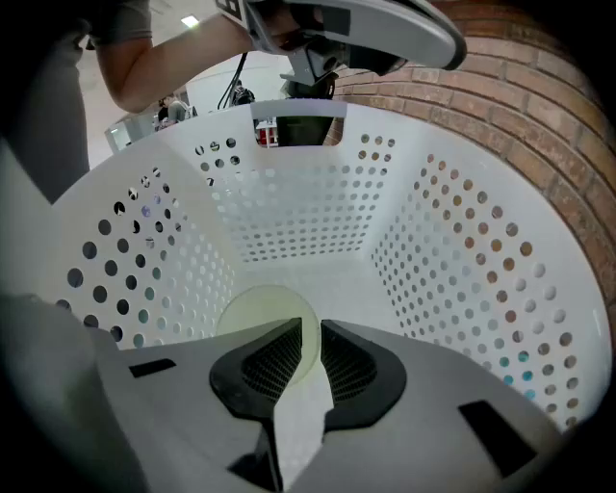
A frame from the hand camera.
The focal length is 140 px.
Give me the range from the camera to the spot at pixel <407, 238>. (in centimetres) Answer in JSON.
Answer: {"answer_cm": 15.2}
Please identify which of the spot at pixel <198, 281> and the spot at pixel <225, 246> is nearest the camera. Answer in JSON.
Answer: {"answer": "spot at pixel <198, 281>"}
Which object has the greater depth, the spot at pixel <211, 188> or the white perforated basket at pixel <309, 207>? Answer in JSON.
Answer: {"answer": "white perforated basket at pixel <309, 207>"}
